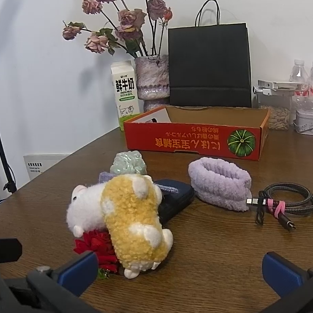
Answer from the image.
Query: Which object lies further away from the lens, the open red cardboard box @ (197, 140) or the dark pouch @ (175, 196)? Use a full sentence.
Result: Given the open red cardboard box @ (197, 140) and the dark pouch @ (175, 196), the farther one from the lens is the open red cardboard box.
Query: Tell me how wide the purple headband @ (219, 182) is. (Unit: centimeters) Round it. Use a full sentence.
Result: The width of the purple headband @ (219, 182) is 7cm.
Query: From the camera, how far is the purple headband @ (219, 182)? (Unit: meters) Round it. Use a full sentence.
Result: The camera is separated from the purple headband @ (219, 182) by 0.33m.
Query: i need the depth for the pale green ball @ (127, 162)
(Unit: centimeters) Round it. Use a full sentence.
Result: Relative to the camera, the pale green ball @ (127, 162) sits at a depth of 42cm.
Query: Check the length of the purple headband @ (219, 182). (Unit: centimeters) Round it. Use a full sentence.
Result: Tip to tip, the purple headband @ (219, 182) measures about 9cm.
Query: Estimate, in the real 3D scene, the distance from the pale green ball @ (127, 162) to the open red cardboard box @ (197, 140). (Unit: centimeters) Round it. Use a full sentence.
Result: As the crow flies, the pale green ball @ (127, 162) to the open red cardboard box @ (197, 140) is 18cm.
